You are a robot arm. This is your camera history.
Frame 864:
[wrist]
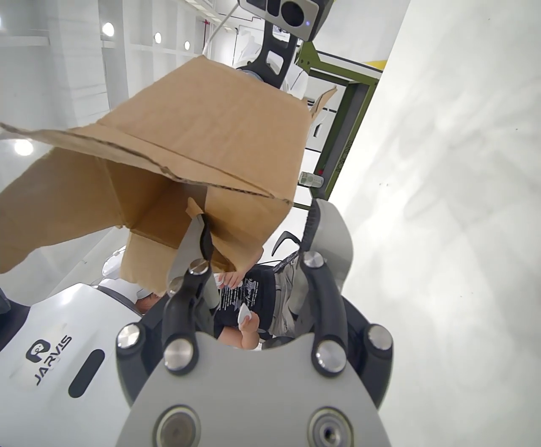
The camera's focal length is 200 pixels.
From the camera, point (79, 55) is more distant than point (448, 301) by 9.4 feet.
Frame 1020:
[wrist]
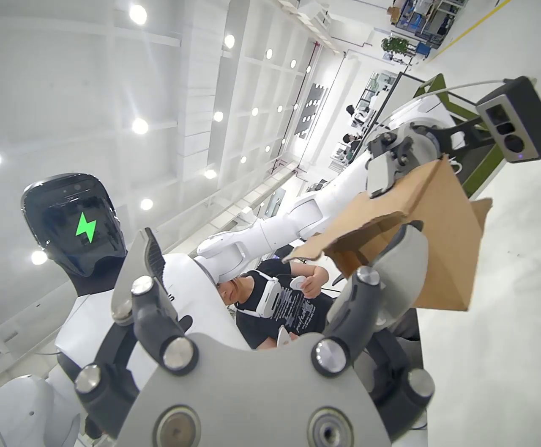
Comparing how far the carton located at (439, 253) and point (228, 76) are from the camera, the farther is point (228, 76).
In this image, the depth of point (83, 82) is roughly 9.1 feet.
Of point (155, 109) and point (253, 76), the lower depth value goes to point (155, 109).
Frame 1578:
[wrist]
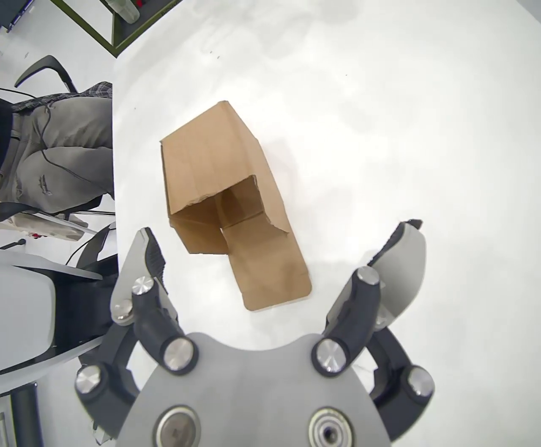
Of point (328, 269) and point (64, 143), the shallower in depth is point (328, 269).
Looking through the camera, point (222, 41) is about 1.0 feet away.
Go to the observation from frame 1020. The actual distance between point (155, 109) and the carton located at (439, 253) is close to 15.2 feet.
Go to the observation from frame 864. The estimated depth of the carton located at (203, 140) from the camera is 0.3 feet.
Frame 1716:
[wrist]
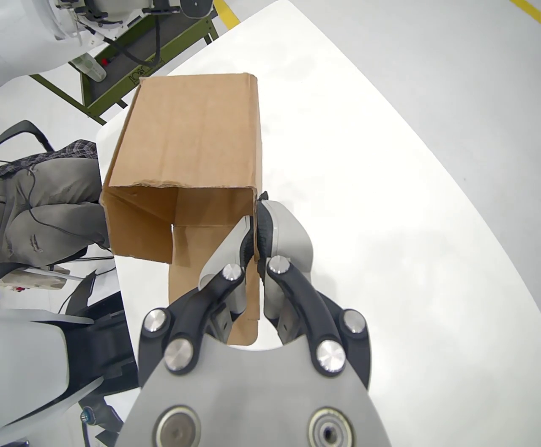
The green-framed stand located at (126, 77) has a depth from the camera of 2.5 feet.
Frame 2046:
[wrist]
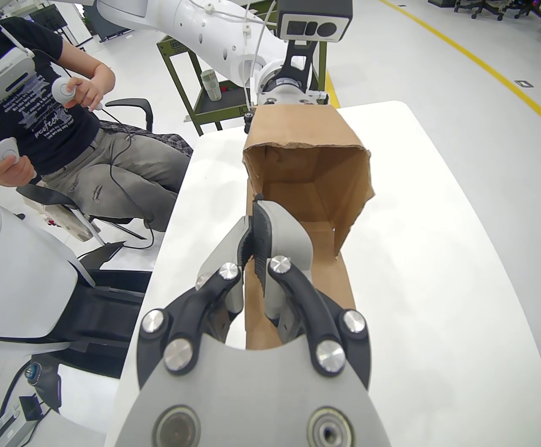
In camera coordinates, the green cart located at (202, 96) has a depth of 3.6 feet.
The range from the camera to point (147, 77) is 8.7 feet.
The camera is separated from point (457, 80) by 4.9 feet.
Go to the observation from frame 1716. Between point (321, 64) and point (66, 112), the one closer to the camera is point (321, 64).
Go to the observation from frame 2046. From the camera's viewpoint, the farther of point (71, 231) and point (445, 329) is point (71, 231).
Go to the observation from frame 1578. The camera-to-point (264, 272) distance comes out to 0.7 feet.
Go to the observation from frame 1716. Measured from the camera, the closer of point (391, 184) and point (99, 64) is point (391, 184).
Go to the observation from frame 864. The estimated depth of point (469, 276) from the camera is 0.6 feet.
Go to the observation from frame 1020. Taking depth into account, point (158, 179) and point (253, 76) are 11.0 feet apart.
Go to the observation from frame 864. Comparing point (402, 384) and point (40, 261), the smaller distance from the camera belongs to point (402, 384).
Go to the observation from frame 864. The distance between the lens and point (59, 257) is 11.3 feet.
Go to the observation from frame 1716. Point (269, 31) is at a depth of 1.4 feet.
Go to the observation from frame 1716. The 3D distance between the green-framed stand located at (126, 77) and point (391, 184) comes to 3.3 feet.
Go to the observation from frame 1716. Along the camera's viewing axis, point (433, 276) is 0.8 feet out.
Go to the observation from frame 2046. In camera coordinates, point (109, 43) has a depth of 13.4 feet.
